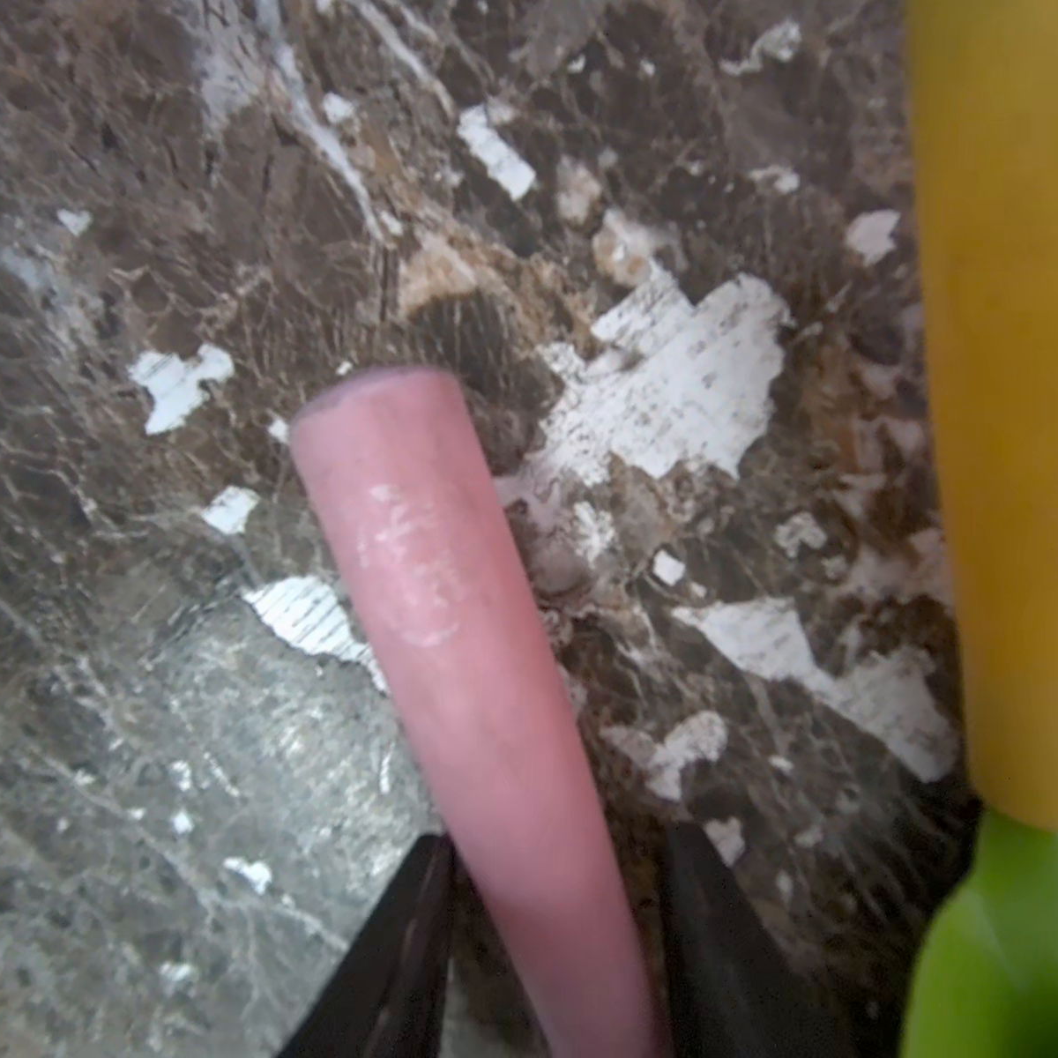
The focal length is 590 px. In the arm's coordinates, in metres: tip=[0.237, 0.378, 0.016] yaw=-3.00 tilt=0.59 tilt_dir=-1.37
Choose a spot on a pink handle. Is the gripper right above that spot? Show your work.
Pink handle: pixel (391, 465)
Spot straight below the gripper: (548, 869)
Error right in the picture ≈ -0.019 m
Error up in the picture ≈ 0.054 m
Picture right, in the arm's axes = (cos(yaw), sin(yaw)) = (cos(-3.00), sin(-3.00)) = (-0.990, -0.141)
Picture up, in the arm's axes = (-sin(yaw), cos(yaw)) = (0.141, -0.990)
Move = error right × picture right + error up × picture up = -0.019 × (-0.990, -0.141) + 0.054 × (0.141, -0.990) = (0.026, -0.051) m
Target = tip + move = (0.237, 0.378) + (0.026, -0.051) = (0.263, 0.327) m
Length of the move = √(0.026² + (-0.051)²) = 0.057 m
Lined up (within 0.02 m)? 0.057 ≥ 0.02, so no
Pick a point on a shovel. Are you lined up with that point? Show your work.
Shovel: pixel (1049, 85)
Spot straight below the gripper: (548, 869)
Error right in the picture ≈ 0.051 m
Error up in the picture ≈ 0.086 m
Picture right, in the arm's axes = (cos(yaw), sin(yaw)) = (cos(-3.00), sin(-3.00)) = (-0.990, -0.141)
Picture up, in the arm's axes = (-sin(yaw), cos(yaw)) = (0.141, -0.990)
Move = error right × picture right + error up × picture up = 0.051 × (-0.990, -0.141) + 0.086 × (0.141, -0.990) = (-0.038, -0.092) m
Target = tip + move = (0.237, 0.378) + (-0.038, -0.092) = (0.199, 0.286) m
Length of the move = √((-0.038)² + (-0.092)²) = 0.100 m
Lined up (within 0.02 m)? 0.100 ≥ 0.02, so no
